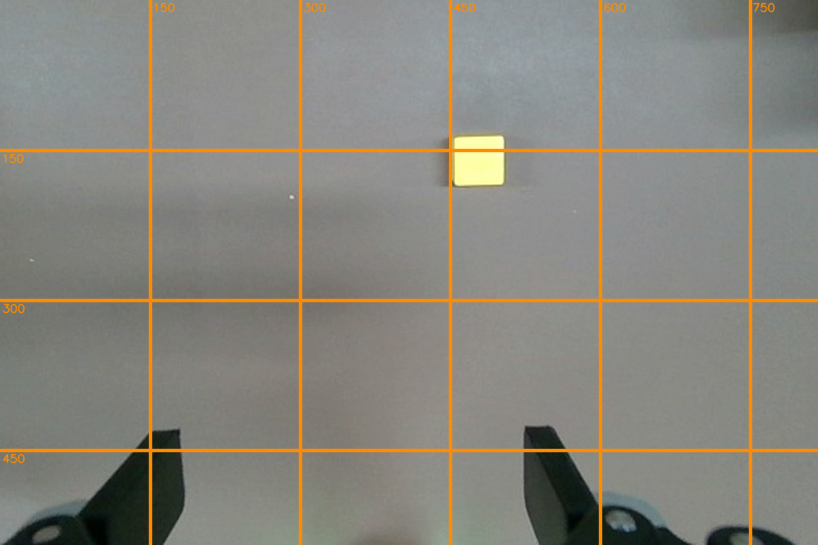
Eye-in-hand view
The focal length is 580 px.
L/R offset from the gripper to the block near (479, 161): right by 0.10 metres
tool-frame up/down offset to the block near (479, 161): up by 0.08 metres
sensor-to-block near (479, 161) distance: 0.58 metres
